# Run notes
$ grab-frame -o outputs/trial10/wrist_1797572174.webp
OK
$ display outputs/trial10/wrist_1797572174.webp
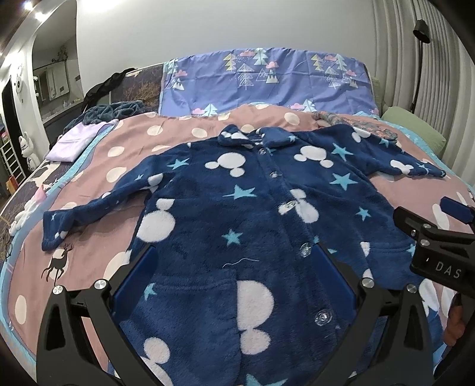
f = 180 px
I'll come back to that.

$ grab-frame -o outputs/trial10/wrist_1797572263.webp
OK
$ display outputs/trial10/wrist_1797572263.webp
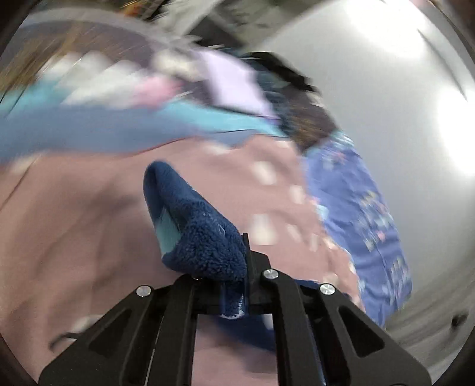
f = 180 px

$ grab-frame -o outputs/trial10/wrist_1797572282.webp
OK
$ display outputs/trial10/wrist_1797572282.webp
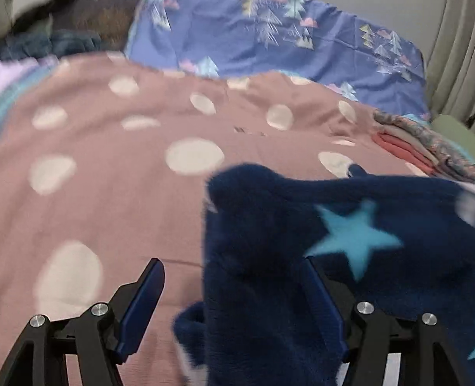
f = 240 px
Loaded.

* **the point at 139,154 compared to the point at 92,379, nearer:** the point at 92,379
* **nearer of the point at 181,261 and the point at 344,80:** the point at 181,261
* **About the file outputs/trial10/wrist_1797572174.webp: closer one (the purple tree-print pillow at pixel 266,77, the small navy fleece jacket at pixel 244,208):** the small navy fleece jacket
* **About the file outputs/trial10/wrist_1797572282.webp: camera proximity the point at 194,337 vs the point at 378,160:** the point at 194,337
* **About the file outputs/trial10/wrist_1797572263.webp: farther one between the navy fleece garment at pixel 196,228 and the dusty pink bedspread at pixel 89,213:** the dusty pink bedspread
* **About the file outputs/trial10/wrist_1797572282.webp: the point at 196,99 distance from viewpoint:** 54 cm
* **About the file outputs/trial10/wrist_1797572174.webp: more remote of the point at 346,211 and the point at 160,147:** the point at 160,147
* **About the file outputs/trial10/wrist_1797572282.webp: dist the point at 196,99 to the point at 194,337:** 52 cm
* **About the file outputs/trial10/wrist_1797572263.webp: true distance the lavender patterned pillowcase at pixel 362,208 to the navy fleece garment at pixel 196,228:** 115 cm
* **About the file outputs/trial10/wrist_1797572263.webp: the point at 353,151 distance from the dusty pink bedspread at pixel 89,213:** 122 cm
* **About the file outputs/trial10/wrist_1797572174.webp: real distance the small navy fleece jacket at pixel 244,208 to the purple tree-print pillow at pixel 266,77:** 101 cm
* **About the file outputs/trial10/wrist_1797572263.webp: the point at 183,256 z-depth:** 7 cm
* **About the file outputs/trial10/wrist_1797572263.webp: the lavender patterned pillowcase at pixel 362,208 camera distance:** 91 cm
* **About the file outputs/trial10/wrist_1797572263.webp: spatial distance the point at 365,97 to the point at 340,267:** 113 cm
